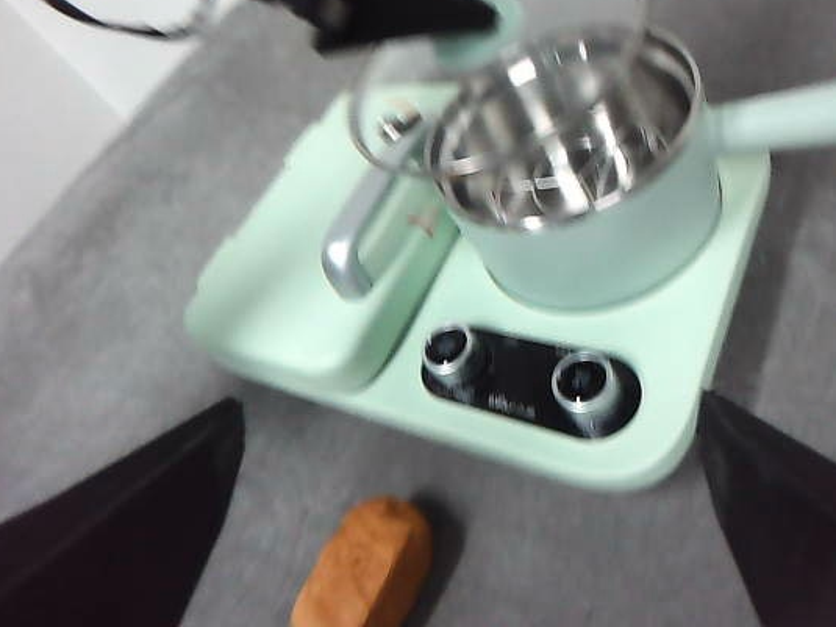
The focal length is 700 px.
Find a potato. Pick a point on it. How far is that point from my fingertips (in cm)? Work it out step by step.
Where the fingertips would meet: pixel (476, 418), depth ≈ 12.3 cm
Potato: pixel (364, 565), depth ≈ 37.8 cm
Ahead = object depth - fingertip depth = 37.8 - 12.3 = 25.5 cm
Right of the fingertips ≈ -5.7 cm
Down from the fingertips ≈ 13.9 cm
Total distance = √(ahead² + right² + down²) = √(25.5² + (-5.7)² + 13.9²) = 29.6 cm
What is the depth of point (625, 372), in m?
0.369
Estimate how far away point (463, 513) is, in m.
0.420
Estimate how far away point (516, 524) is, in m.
0.404
